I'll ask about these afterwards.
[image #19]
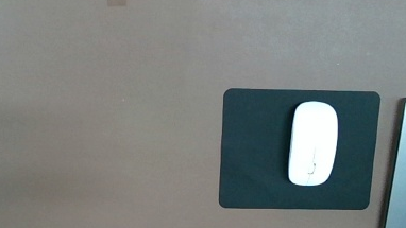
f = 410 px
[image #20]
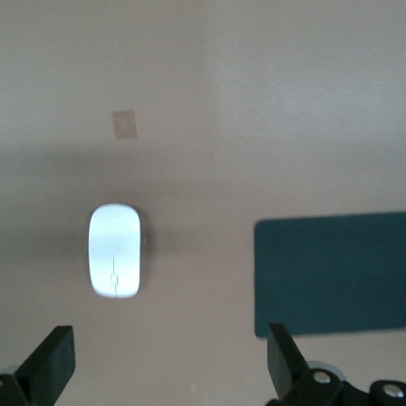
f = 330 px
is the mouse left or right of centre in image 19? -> right
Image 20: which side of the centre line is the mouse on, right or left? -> left
